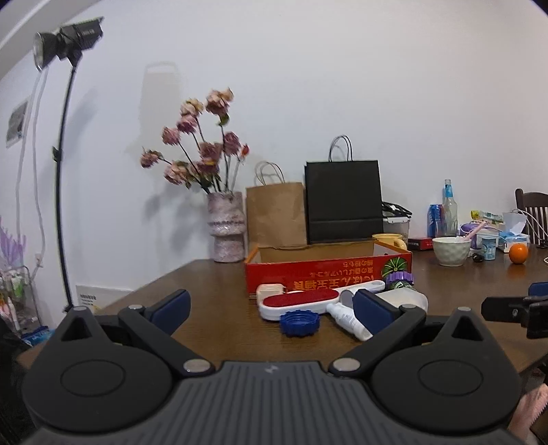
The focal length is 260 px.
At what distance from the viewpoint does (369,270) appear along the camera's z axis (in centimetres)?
45.4

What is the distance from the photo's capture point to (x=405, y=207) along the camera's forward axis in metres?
0.90

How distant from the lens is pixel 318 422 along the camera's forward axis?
4.0cm

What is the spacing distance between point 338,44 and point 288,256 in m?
0.92

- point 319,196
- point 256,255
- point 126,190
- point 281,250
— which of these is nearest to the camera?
point 256,255

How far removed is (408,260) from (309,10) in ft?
3.80

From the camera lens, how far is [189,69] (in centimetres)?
93.0

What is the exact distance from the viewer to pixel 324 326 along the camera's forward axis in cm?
33.6

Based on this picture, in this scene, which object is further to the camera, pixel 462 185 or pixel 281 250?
pixel 462 185

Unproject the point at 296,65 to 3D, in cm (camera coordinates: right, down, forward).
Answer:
(9.5, -66.5, 89.2)

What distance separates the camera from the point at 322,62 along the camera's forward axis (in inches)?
34.69

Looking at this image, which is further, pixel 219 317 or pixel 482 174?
pixel 482 174

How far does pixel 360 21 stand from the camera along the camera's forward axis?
844 millimetres

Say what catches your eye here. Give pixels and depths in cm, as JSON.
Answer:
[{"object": "lint brush", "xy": [296, 303], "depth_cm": 37.0}, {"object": "red box", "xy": [325, 270], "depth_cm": 45.5}, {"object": "wooden table", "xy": [212, 291], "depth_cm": 54.0}]

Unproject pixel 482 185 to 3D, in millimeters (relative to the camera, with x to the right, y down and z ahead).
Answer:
(944, -195, 852)

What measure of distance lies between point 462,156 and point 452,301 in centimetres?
84.7

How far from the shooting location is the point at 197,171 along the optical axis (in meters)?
0.83

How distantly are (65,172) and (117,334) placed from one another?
4.779 ft
